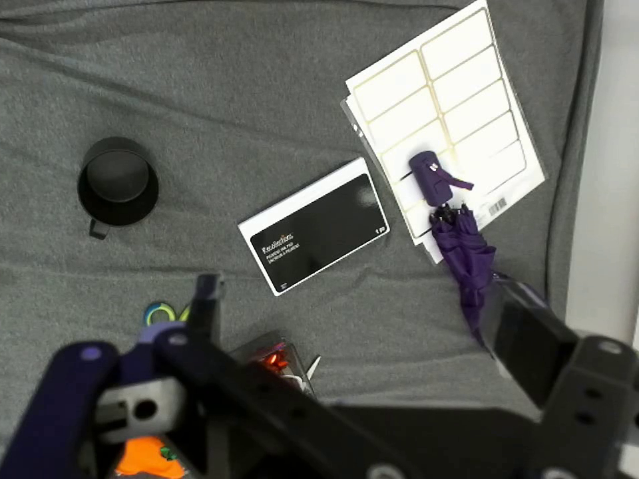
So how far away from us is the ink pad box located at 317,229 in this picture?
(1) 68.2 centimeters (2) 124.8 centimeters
(1) 68.2 centimeters

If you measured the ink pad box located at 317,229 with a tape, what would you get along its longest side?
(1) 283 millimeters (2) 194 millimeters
(2) 194 millimeters

